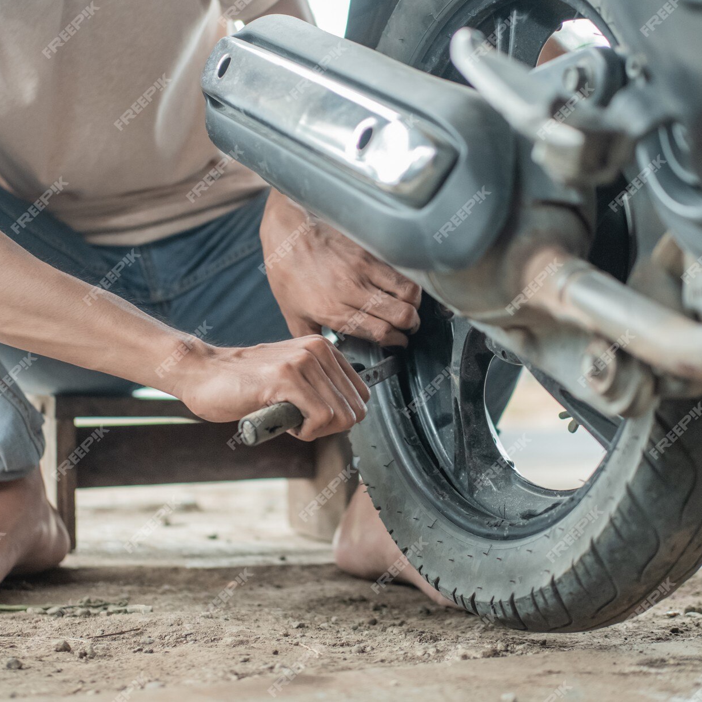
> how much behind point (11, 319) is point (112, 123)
0.33 m
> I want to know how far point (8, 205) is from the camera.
1.68 m
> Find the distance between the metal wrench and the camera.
1.23 m
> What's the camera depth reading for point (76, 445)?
1.79 m
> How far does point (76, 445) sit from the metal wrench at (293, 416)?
0.63 m
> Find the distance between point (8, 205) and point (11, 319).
0.36 m
